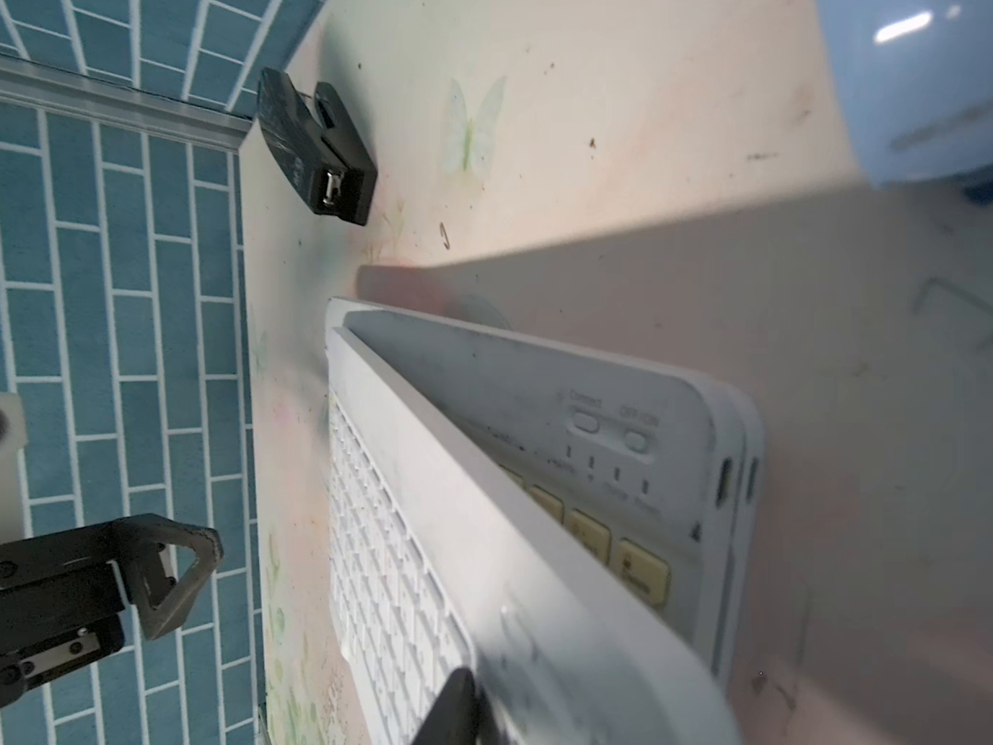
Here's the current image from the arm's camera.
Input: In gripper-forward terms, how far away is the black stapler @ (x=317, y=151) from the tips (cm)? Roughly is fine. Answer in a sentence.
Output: In the gripper's forward direction, the gap from the tips to the black stapler @ (x=317, y=151) measures 21 centimeters.
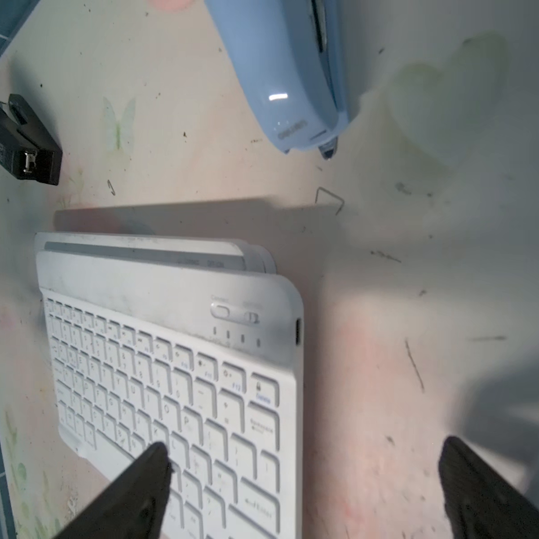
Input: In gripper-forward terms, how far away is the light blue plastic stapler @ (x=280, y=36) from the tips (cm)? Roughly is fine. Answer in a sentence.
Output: In the gripper's forward direction, the gap from the tips to the light blue plastic stapler @ (x=280, y=36) measures 4 centimeters.
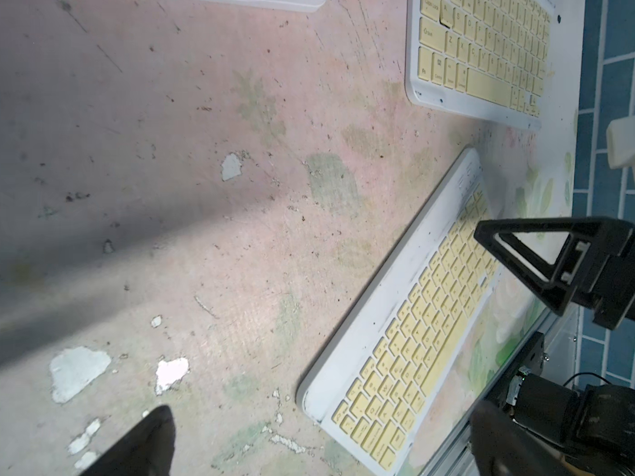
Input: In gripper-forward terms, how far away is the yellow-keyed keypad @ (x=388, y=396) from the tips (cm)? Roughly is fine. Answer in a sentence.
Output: In the gripper's forward direction, the gap from the tips to the yellow-keyed keypad @ (x=388, y=396) measures 10 centimeters.
